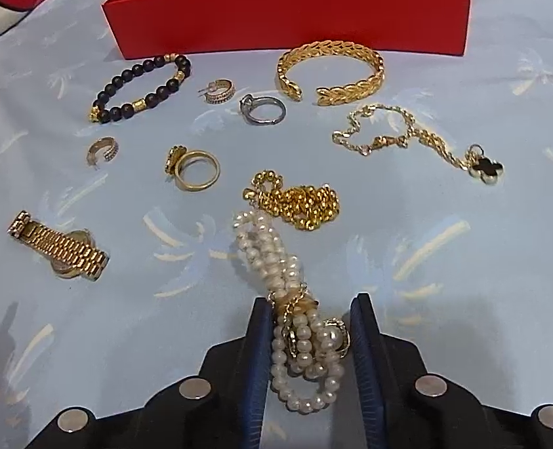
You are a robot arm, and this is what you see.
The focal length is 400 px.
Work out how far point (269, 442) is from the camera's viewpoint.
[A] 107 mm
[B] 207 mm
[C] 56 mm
A
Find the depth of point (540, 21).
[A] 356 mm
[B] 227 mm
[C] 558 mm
B
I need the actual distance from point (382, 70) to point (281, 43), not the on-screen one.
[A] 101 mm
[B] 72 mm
B
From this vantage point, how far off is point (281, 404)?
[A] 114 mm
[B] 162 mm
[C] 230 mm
A
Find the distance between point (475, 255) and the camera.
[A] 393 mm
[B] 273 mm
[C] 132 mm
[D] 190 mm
C
